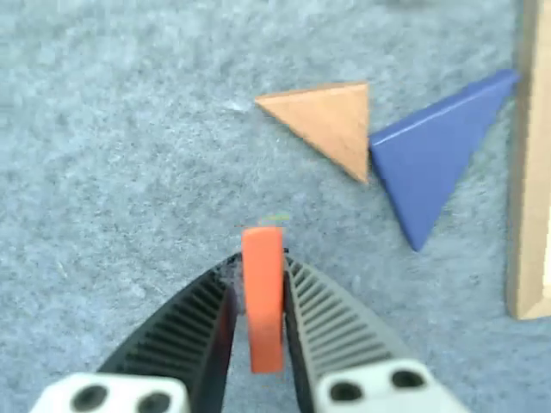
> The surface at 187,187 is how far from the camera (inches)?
Its depth is about 5.4 in.
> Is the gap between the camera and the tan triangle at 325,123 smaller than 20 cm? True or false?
True.
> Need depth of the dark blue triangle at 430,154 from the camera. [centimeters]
Around 12.4 cm.
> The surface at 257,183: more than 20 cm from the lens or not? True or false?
False.
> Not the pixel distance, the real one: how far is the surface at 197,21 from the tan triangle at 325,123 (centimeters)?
I'd say 4.8 cm.
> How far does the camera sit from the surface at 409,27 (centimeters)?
11.5 cm or so.
